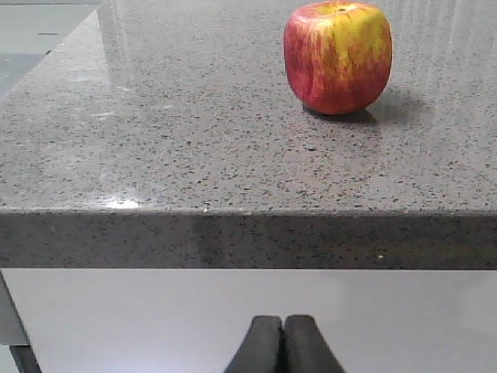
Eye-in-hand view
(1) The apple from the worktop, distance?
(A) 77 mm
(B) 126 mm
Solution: (B)
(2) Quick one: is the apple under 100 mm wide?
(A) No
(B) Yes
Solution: (B)
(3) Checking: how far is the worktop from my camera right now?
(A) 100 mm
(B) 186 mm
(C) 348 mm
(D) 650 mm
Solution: (C)
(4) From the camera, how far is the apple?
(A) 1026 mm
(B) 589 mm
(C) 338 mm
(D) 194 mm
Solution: (C)
